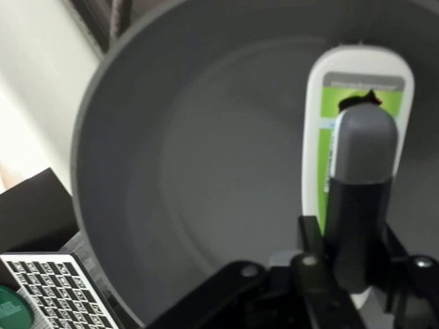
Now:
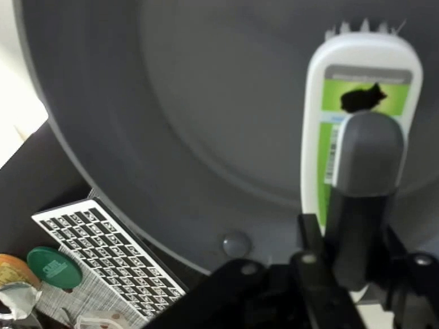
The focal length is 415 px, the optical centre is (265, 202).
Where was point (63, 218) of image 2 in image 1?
[33, 264]
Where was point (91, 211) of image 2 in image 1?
[65, 264]
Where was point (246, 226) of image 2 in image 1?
hidden
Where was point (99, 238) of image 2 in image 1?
[64, 290]
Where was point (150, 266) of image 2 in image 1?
[109, 327]
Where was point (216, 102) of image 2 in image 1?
[217, 219]
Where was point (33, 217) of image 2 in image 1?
[1, 256]
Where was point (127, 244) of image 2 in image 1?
[92, 302]
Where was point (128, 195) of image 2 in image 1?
[128, 285]
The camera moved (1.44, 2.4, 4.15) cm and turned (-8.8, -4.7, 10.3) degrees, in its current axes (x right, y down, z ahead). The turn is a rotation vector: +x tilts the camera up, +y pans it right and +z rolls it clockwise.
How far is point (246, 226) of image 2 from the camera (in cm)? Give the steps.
Same point in image 1: hidden, so can't triangulate
Depth by eye ≈ 21.7 cm
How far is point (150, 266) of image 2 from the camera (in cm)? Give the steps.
Same point in image 1: (109, 327)
Lens distortion: small
Corrected for the turn = (109, 327) rotated by (8.8, 4.7, -10.3) degrees = (169, 279)
Parallax in x = 169 - 150 = 19 px
Pixels from centre = 169 - 265 = -96 px
Depth = (focal length · move right - pixels from centre · move ahead) / parallax = (415 · 1.44 - (-96) · 4.15) / 19 = (597.6 - (-398.4)) / 19 = 996 / 19 = 52.4 cm
